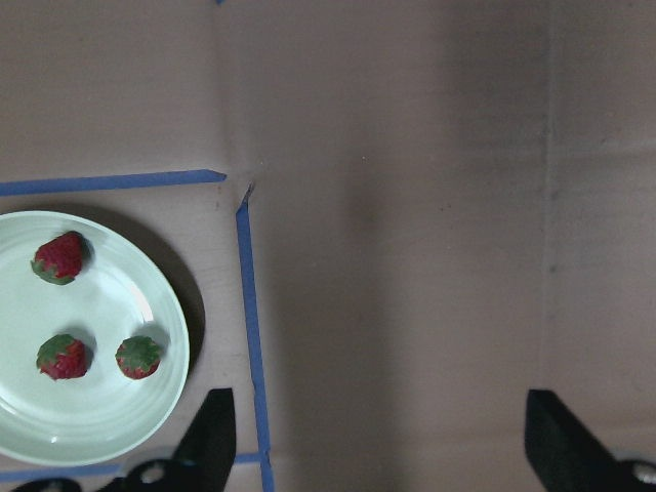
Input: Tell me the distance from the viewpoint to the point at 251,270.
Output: 37.0 cm.
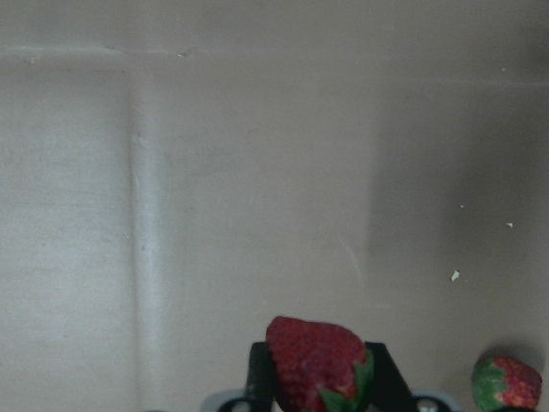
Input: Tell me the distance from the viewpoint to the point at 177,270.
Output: 24.0 cm.
